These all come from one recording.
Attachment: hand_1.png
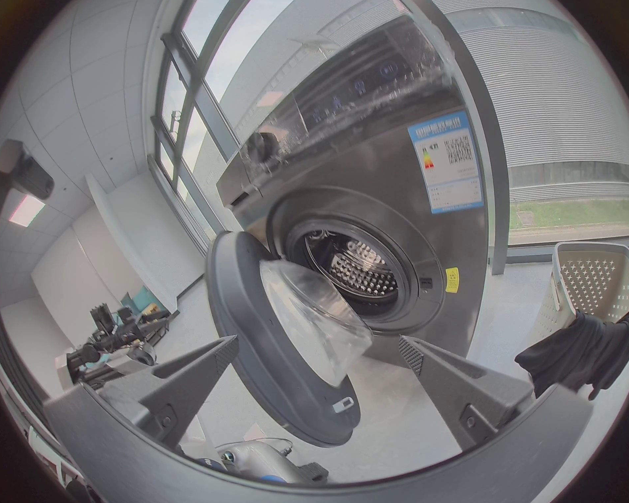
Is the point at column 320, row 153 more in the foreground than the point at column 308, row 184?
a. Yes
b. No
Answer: a
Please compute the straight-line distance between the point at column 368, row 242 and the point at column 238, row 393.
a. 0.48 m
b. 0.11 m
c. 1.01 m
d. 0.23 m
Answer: c
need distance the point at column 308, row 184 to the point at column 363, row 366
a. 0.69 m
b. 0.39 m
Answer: a
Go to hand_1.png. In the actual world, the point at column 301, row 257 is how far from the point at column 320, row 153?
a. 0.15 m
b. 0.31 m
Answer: b
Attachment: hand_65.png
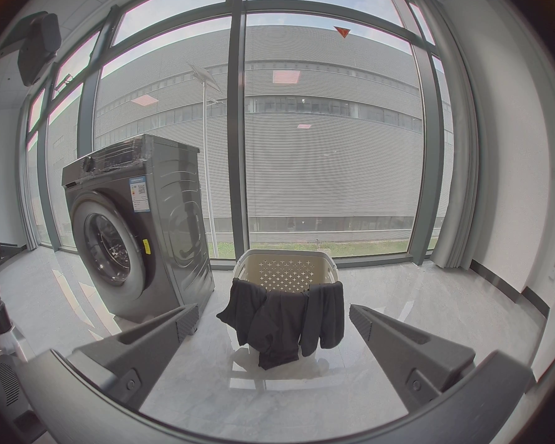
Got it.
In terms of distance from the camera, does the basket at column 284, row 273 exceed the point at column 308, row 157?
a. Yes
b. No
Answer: b
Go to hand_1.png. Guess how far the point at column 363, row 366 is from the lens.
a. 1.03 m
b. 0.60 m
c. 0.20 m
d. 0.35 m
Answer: b
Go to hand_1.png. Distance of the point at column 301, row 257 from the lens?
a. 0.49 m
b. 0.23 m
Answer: a
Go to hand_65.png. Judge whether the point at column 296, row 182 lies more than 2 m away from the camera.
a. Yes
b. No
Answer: b
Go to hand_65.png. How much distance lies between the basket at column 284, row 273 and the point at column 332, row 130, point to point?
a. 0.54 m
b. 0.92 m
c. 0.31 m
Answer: b
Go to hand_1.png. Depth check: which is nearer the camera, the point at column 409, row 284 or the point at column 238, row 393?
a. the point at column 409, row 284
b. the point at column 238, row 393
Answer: a
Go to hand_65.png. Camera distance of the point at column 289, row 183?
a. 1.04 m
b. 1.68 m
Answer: a
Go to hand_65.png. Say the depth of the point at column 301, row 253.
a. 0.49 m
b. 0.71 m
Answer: b
